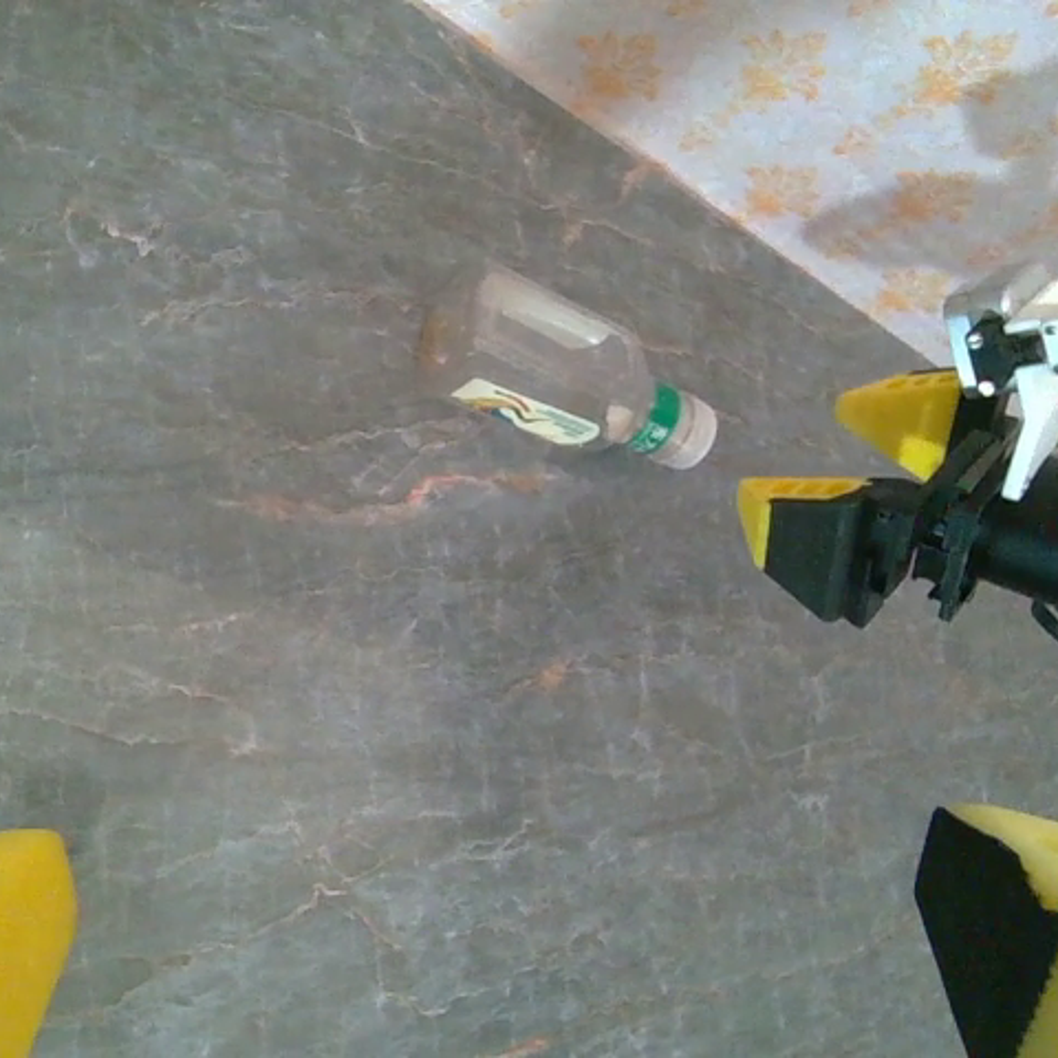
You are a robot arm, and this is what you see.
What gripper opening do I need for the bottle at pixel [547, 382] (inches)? 2.7 in
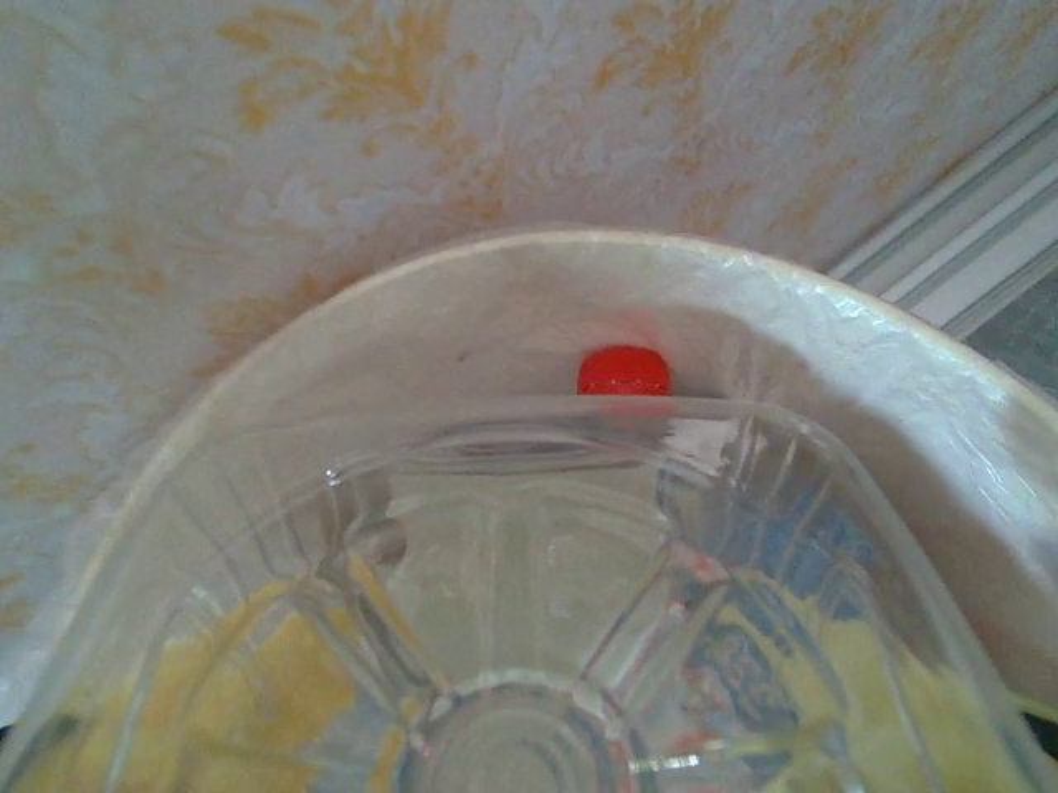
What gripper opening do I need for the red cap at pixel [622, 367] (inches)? 0.6 in
